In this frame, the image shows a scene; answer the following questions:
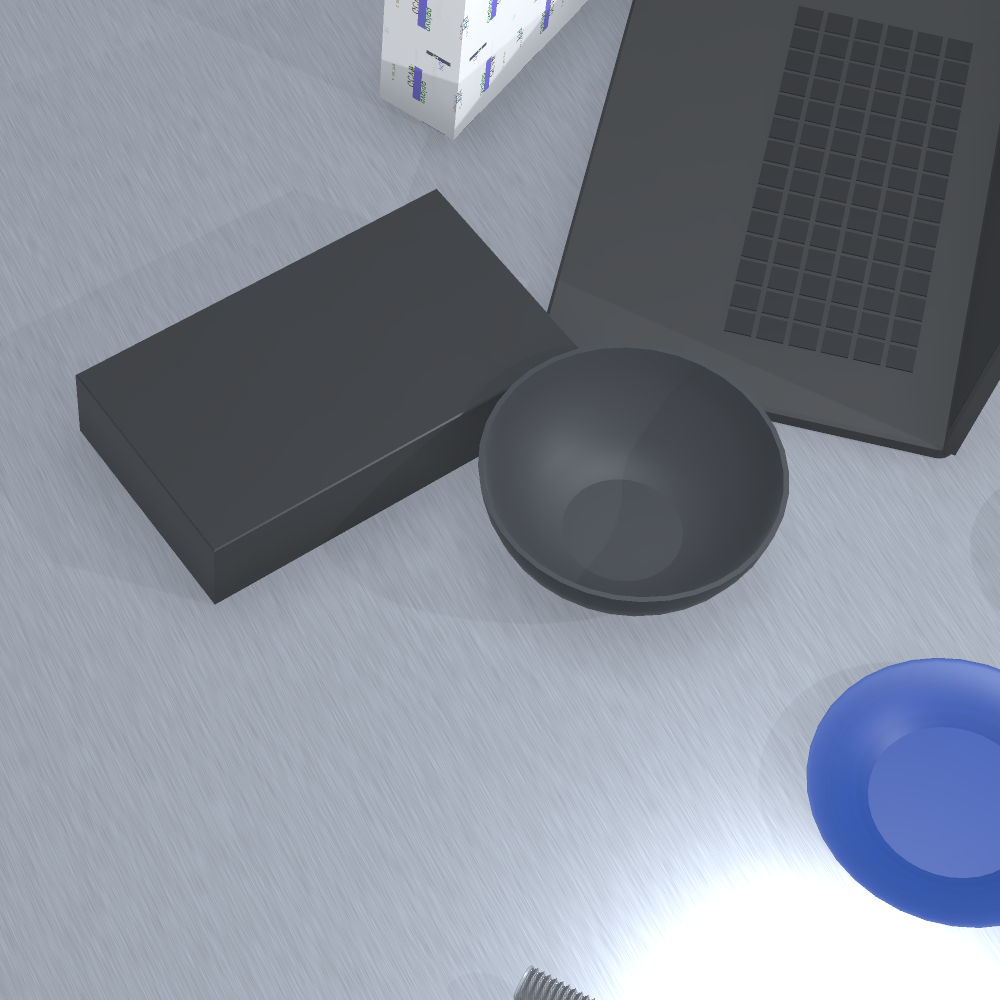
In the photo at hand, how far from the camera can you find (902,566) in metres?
1.649

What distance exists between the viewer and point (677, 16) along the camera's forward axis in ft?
6.071

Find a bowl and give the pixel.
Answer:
[632,478]

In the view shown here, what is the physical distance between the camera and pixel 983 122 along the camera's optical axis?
1819mm

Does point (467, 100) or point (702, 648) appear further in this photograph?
point (467, 100)

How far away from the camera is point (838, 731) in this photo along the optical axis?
1571 millimetres

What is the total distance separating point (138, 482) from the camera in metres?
1.614

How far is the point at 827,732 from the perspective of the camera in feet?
5.143

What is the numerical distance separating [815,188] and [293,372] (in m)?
0.358

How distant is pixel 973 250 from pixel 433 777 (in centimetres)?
47.8

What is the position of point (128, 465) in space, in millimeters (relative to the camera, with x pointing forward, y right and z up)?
(1614, -202, 19)

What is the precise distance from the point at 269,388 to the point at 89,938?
31.9cm

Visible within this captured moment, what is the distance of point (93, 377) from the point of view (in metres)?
1.616

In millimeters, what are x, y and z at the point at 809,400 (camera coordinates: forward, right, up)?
(1693, 176, 57)

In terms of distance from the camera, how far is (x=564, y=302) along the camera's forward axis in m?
1.720

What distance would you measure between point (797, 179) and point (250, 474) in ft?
1.340

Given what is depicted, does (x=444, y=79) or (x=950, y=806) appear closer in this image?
(x=950, y=806)
